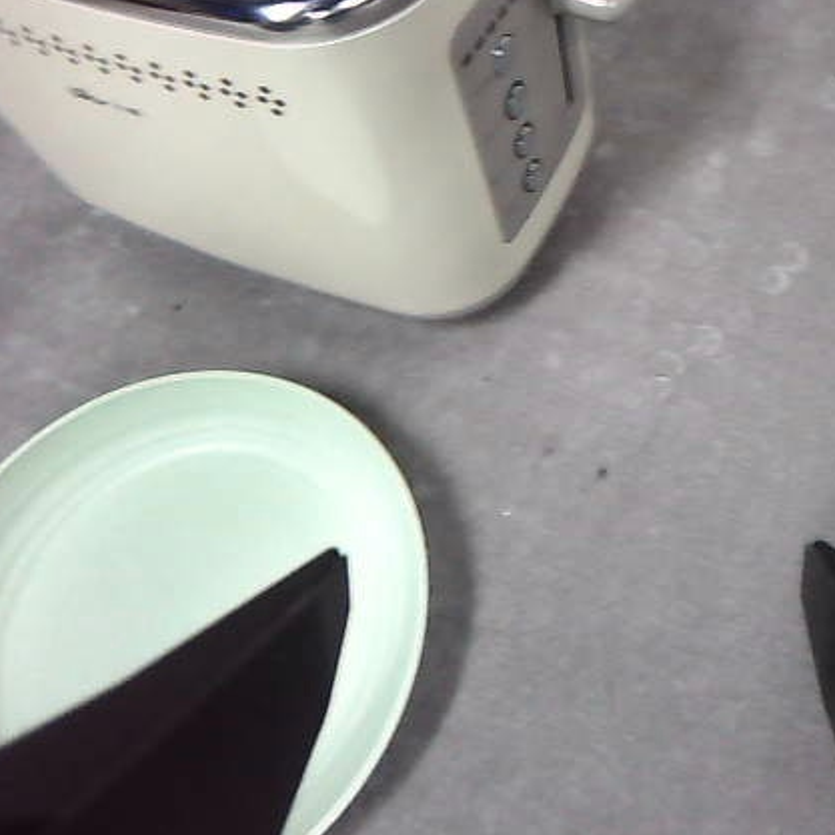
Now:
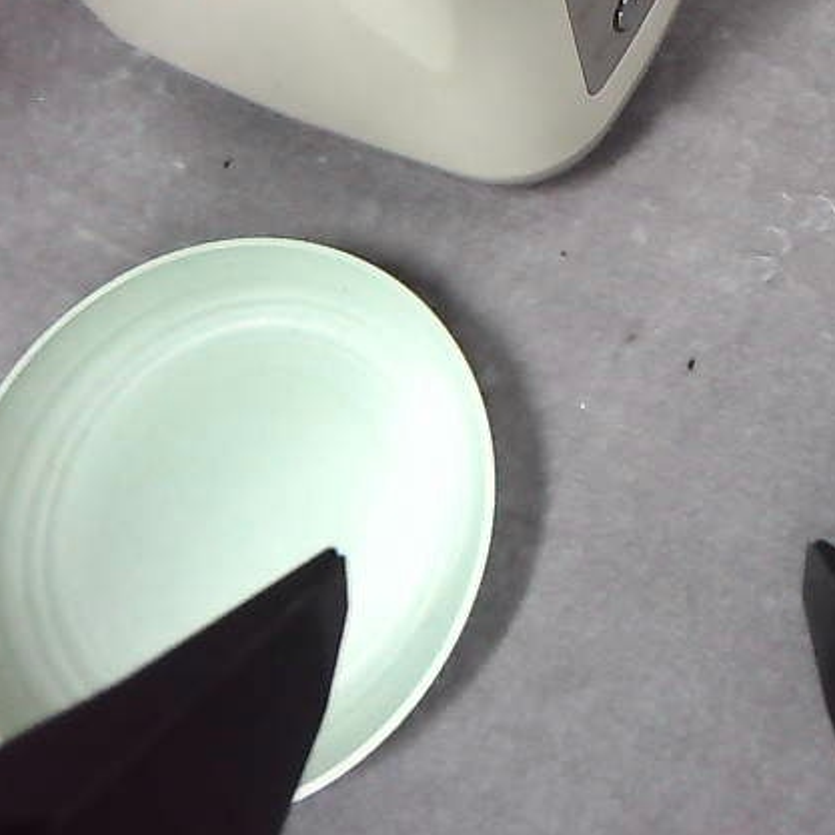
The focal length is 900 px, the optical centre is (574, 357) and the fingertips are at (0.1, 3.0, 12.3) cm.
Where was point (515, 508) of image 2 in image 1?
[446, 610]
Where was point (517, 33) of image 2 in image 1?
[441, 193]
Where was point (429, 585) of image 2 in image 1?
[366, 683]
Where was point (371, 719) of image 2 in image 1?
[312, 814]
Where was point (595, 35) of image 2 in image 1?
[508, 194]
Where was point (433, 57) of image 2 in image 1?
[369, 213]
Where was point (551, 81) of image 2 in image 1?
[471, 232]
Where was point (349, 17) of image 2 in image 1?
[297, 180]
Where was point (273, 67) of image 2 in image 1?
[224, 222]
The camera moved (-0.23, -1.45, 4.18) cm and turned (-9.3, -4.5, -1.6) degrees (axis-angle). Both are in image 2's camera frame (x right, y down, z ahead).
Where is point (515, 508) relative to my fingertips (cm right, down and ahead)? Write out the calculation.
In image 1: (446, 610)
Lens distortion: small
Without the rotation = (446, 610) rotated by (9.3, 4.5, 1.6) degrees = (516, 454)
Parallax in y = 454 − 508 = -54 px
Pixels from centre = 454 − 357 = 97 px
Depth = (focal length × move down − pixels from centre × move ahead) / parallax = (900 × (-1.45) − 97 × 4.18) / (-54) = (-1305 − 405.46) / (-54) = -1710.46 / (-54) = 31.7 cm
Right of the camera = (x − centre x) × depth / focal length = (515 − 574) × 31.7 / 900 = -2.1 cm
Down from the camera = (y − centre y) × depth / focal length = (508 − 357) × 31.7 / 900 = 5.3 cm
Offset = (right, down, depth) − fingertips = (-2.1, 5.3, 31.7) − (0.1, 3.0, 12.3) = (-2.2, 2.3, 19.4) cm
Between the fingers? no
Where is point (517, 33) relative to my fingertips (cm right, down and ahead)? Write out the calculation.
In image 1: (441, 193)
Lens distortion: small
Without the rotation = (441, 193) rotated by (9.3, 4.5, 1.6) degrees = (515, 35)
Parallax in x = 515 − 517 = -2 px, too small to triangulate
Depth ≈ 26.4 cm
Right of the camera = (x − centre x) × depth / focal length = (517 − 574) × 26.4 / 900 = -1.7 cm
Down from the camera = (y − centre y) × depth / focal length = (33 − 357) × 26.4 / 900 = -9.5 cm
Offset = (right, down, depth) − fingertips = (-1.7, -9.5, 26.4) − (0.1, 3.0, 12.3) = (-1.8, -12.5, 14.1) cm
Between the fingers? no
